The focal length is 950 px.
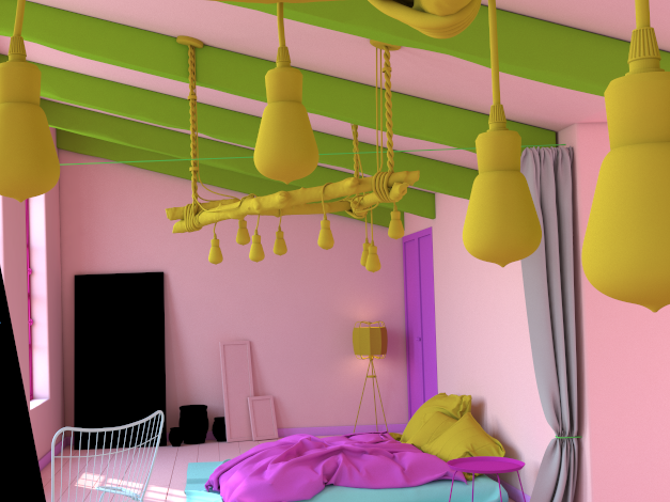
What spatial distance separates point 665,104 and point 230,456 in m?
10.5

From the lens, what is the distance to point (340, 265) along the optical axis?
493 inches

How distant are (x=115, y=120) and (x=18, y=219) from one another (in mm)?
1677

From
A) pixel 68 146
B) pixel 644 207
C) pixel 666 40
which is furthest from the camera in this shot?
pixel 68 146

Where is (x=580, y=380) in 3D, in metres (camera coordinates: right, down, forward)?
(1.70, 0.91, 6.72)

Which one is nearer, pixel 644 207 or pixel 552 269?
pixel 644 207

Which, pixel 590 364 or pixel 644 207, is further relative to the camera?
pixel 590 364

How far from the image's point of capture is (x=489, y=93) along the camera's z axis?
644 centimetres

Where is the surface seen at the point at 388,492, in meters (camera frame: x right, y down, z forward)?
(0.44, 2.00, 7.85)

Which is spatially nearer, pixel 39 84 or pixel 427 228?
pixel 39 84

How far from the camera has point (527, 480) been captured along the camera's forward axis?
7.88 metres

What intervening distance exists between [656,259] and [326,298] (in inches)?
465

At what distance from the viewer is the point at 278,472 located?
7781mm

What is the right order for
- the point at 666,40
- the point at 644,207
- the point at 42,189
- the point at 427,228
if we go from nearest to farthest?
the point at 644,207
the point at 42,189
the point at 666,40
the point at 427,228

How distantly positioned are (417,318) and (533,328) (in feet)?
17.2

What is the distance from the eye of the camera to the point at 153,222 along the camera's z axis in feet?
40.2

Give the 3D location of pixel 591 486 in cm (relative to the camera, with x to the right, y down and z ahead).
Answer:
(175, 161, 658)

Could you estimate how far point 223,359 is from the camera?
12078 mm

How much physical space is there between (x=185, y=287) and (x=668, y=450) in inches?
278

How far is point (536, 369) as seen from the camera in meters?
6.74

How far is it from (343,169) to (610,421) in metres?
4.80

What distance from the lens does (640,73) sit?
0.72 meters

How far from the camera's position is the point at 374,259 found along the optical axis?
6295mm
